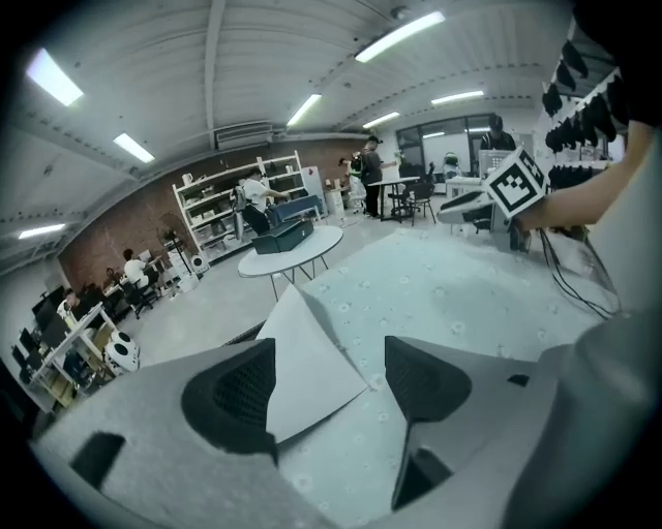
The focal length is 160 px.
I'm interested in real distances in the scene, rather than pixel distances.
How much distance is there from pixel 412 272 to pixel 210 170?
4734 millimetres

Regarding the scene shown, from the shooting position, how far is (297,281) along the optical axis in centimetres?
176.8

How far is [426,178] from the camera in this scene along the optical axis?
4639mm

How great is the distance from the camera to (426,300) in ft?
0.810

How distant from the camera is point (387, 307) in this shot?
0.858 ft

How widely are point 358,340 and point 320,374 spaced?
7.4cm

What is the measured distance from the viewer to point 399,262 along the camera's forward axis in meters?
0.366

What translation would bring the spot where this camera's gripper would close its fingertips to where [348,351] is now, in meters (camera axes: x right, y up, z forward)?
(0.017, -0.075, 0.097)

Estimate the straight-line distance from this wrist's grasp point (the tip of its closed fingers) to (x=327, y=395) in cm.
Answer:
11.7

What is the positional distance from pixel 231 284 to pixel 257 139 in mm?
3629

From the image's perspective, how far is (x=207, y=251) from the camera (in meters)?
3.025

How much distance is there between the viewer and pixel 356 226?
3.082 m

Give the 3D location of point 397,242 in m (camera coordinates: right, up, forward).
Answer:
(0.208, 0.065, 0.462)

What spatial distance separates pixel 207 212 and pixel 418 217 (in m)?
4.457

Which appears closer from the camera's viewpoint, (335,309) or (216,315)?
(335,309)

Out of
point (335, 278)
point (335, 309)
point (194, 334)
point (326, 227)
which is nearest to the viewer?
point (335, 309)

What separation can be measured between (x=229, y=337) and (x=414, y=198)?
9.924ft

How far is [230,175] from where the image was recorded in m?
3.022

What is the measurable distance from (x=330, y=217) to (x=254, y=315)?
3.605 m

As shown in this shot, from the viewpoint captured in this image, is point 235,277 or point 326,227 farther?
point 235,277

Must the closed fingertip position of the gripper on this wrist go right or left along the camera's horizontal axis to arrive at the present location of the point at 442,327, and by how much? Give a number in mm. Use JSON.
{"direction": "right", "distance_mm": 158}

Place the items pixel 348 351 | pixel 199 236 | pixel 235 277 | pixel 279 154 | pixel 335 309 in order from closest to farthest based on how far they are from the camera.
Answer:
pixel 348 351
pixel 335 309
pixel 235 277
pixel 199 236
pixel 279 154

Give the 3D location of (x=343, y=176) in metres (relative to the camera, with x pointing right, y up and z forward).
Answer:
(0.458, 3.066, 5.053)

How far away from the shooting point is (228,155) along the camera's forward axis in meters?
3.077

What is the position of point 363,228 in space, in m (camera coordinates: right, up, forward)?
(0.617, 0.650, 2.872)

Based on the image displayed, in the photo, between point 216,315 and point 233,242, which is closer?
point 216,315

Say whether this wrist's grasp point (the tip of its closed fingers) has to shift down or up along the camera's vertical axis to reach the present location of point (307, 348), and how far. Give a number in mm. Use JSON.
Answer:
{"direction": "down", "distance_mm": 76}
